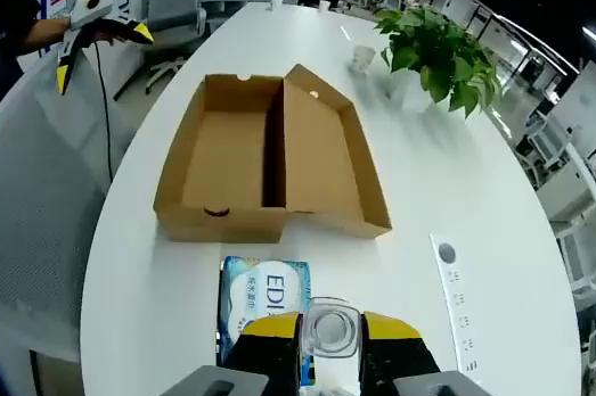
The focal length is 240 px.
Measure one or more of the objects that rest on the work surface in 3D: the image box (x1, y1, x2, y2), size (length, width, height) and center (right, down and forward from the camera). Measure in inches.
open cardboard box: [154, 65, 391, 242]; [12.5, 12.4, 3.5]; [-1.3, -3.2, 14.5] in

